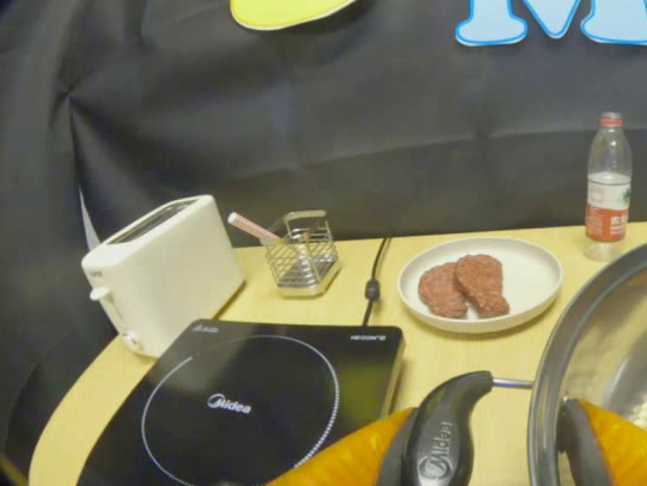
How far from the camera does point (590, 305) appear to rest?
0.434ft

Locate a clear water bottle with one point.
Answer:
[609,186]

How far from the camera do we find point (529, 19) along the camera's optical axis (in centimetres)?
43.4

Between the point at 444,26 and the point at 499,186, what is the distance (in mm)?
317

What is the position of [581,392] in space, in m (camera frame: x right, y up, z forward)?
(0.109, -0.080, 0.131)

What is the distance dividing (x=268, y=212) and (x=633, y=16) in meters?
0.754

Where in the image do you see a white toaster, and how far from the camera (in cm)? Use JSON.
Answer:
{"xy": [163, 271], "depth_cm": 49.2}

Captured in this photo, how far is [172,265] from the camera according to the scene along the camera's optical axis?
1.670 ft

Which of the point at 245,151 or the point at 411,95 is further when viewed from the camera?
the point at 245,151

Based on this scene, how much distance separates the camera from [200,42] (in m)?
0.619

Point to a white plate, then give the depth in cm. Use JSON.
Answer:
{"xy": [535, 280], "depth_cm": 41.7}

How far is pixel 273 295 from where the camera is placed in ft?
1.979

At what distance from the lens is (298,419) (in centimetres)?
27.4

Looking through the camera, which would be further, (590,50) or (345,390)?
(590,50)

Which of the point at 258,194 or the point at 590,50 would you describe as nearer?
the point at 590,50

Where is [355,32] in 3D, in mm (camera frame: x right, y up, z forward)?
(17, 380, 539)

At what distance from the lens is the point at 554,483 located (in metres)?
0.077

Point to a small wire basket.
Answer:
(301, 251)

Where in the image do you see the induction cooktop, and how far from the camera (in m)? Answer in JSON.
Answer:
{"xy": [242, 412], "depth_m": 0.296}

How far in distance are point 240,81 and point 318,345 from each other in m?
0.531

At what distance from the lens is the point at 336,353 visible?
0.340 m

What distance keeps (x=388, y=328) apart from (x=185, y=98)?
622mm
